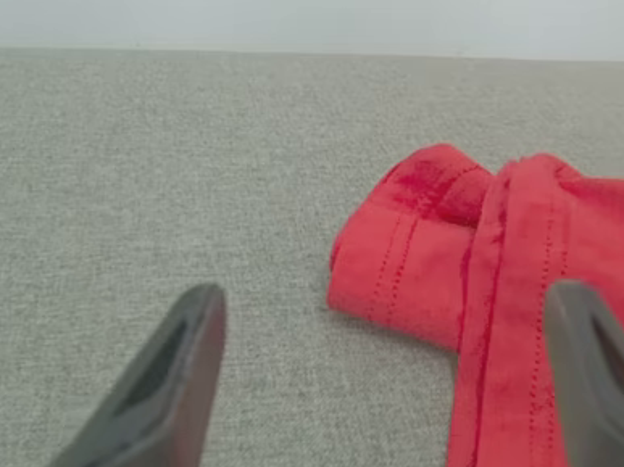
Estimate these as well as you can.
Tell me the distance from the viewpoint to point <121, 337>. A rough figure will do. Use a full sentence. Along the camera's viewing axis, point <121, 337> is 207 millimeters out.
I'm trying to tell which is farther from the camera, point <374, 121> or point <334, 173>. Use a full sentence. For point <374, 121> versus point <334, 173>, the deeper object is point <374, 121>.
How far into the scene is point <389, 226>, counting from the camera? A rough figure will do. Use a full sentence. The range from the camera to point <389, 226> is 221 millimeters.
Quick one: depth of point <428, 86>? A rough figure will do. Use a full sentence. In camera coordinates, point <428, 86> has a depth of 369 millimeters.
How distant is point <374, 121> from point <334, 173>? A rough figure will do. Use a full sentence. Between point <334, 173> and point <374, 121>, the distance is 52 millimeters.
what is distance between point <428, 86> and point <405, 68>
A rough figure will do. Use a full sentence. The Euclidean distance from point <428, 86> to point <405, 68> measures 23 millimeters.
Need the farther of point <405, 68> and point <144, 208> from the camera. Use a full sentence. Between point <405, 68> and point <144, 208>, the more distant from the lens is point <405, 68>.
